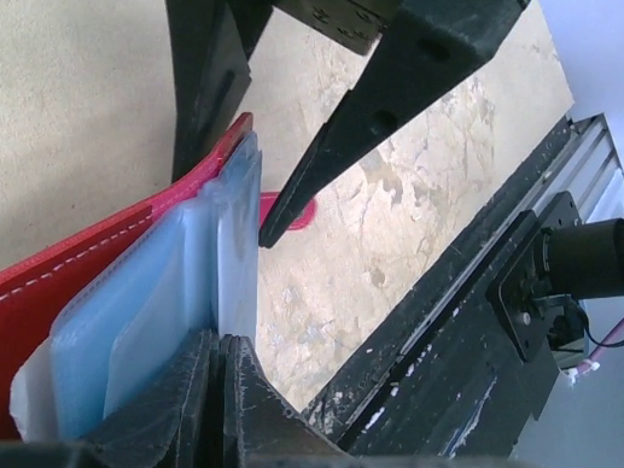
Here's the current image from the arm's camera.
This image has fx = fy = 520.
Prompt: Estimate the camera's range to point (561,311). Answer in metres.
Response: Measured from the camera, point (561,311) is 0.468 m away.

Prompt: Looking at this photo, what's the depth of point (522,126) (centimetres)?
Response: The distance between the lens and point (522,126) is 52.7 cm.

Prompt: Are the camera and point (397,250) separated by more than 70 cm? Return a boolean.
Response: False

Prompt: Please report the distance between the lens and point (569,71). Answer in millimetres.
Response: The distance between the lens and point (569,71) is 679 mm.

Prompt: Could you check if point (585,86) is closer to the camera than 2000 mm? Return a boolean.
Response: True

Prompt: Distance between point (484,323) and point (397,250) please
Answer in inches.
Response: The segment joining point (484,323) and point (397,250) has a length of 4.2 in.

